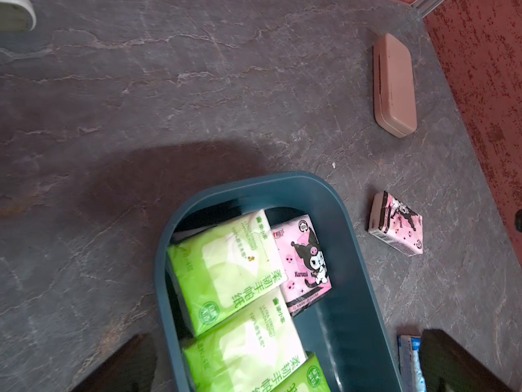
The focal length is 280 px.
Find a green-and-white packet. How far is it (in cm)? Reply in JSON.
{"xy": [248, 353], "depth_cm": 17.7}
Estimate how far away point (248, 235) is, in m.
0.197
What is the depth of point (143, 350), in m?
0.089
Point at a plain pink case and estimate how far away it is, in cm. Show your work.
Pixel: (395, 115)
Endpoints: (387, 34), (397, 137)
Size in the image = √((397 − 387)² + (137 − 34)²) = 103 px
Physical size ≈ 16.7 cm
Distance from the camera = focal length × physical size / size in the image = 280 × 16.7 / 103 = 45.4 cm
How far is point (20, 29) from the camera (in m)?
0.200
